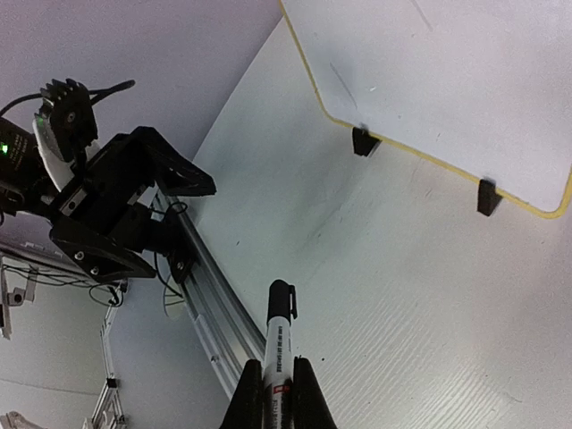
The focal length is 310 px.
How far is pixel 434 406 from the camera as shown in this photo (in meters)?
0.20

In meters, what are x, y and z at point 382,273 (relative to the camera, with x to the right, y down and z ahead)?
(0.101, 0.057, 0.287)

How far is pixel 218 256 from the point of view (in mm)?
503

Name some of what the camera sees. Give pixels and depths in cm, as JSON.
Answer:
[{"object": "white marker", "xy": [279, 340], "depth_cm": 11.1}]

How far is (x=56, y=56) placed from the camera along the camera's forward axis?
0.47 metres

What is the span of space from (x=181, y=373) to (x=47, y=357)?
1.28 meters

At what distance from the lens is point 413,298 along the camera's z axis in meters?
0.26

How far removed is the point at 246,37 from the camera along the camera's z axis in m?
0.65

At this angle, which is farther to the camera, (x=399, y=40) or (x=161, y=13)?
(x=161, y=13)

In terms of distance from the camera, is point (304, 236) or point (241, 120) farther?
point (241, 120)

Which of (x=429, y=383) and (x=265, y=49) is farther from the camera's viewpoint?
(x=265, y=49)

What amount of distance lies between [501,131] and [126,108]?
676 mm

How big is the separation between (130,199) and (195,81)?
0.50m

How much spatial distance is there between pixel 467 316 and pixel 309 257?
0.19 meters

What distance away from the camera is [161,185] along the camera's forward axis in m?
0.25

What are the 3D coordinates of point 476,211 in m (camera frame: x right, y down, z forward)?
(0.175, -0.004, 0.235)

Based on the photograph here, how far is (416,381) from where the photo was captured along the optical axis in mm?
226

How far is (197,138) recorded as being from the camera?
0.71m
